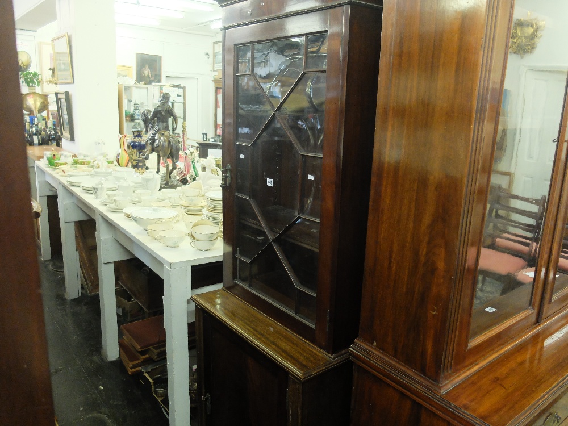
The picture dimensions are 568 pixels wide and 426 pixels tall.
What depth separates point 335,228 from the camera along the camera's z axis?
3.68 feet

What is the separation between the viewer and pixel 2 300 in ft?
1.19

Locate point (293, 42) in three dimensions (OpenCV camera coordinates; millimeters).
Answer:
(27, -461, 1160)

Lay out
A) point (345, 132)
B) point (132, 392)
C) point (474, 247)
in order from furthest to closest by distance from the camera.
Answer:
point (132, 392) → point (345, 132) → point (474, 247)

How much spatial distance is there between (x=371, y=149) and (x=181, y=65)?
9.02m

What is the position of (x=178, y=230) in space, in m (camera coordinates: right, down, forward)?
(-0.52, 0.09, 2.12)

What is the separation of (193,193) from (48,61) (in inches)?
249

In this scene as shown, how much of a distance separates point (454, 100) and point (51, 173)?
11.6ft

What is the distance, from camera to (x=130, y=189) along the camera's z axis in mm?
2631

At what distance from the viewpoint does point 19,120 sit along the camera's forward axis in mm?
355

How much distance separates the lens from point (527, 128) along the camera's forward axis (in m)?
1.03

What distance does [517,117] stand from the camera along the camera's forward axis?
97 cm

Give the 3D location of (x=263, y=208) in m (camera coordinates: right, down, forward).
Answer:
(-0.07, -0.02, 1.38)

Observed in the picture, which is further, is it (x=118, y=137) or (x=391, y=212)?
(x=118, y=137)

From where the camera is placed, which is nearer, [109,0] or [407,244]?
[407,244]

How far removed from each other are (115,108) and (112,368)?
3.00m

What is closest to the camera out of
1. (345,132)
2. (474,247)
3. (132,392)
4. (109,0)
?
(474,247)

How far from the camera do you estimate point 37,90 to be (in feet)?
23.7

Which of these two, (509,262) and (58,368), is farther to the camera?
(58,368)

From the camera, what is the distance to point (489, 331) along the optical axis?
3.51 ft

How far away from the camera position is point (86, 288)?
3531 mm

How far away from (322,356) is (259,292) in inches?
13.3

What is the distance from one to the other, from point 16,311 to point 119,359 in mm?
2530
